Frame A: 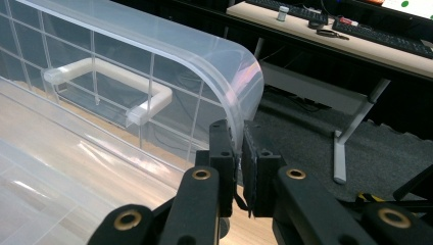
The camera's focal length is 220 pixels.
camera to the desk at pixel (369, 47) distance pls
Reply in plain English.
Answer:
Along the camera's viewing axis, the desk at pixel (369, 47) is 36.9 inches out.
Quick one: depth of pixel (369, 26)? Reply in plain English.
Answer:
Pixel (369, 26) has a depth from the camera of 48.0 inches.
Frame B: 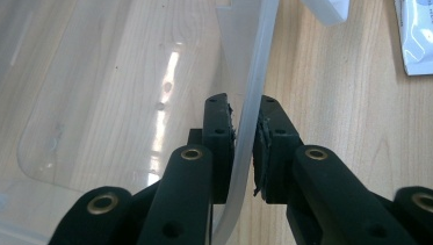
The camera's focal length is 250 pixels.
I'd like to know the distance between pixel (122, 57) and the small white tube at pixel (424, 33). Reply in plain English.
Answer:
The distance of pixel (122, 57) from the small white tube at pixel (424, 33) is about 8.7 inches.
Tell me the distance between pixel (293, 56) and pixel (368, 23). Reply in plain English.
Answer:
The distance of pixel (293, 56) from pixel (368, 23) is about 2.4 inches.
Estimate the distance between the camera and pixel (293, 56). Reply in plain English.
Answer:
The z-distance from the camera to pixel (293, 56) is 7.3 inches.
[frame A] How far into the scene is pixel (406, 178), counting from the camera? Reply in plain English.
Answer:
The distance between the lens and pixel (406, 178) is 57.4 inches.
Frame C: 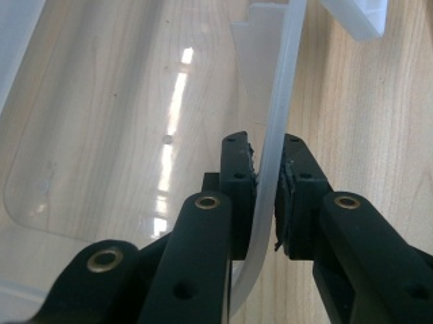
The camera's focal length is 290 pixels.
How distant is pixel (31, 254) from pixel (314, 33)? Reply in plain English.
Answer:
Measured in 3D, the distance from pixel (314, 33) to pixel (31, 254) is 9.1 inches.
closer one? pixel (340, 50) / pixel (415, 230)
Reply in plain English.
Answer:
Looking at pixel (340, 50) and pixel (415, 230), the camera sits closer to pixel (415, 230).
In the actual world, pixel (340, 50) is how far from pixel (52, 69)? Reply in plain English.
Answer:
The real-world distance between pixel (340, 50) and pixel (52, 69) is approximately 8.0 inches.
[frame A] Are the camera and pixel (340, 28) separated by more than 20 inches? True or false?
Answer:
True.
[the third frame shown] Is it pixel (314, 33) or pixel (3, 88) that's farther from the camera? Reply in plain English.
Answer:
Looking at pixel (314, 33) and pixel (3, 88), the one further back is pixel (3, 88).
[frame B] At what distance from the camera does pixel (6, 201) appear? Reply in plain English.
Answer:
Pixel (6, 201) lies at roughly 7.4 inches from the camera.
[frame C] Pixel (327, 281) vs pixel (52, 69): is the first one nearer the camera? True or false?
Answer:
True.
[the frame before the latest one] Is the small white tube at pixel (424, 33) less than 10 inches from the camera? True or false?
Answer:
True.
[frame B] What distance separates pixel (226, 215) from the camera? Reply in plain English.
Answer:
The depth of pixel (226, 215) is 3.4 inches.
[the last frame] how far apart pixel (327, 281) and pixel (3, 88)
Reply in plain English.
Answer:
Pixel (3, 88) lies at a distance from pixel (327, 281) of about 10.2 inches.
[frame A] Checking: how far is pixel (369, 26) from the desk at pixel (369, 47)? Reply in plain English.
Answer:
Pixel (369, 26) and the desk at pixel (369, 47) are 15.8 inches apart.
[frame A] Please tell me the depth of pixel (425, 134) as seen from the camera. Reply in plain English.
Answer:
The distance between the camera and pixel (425, 134) comes out to 70.2 inches.
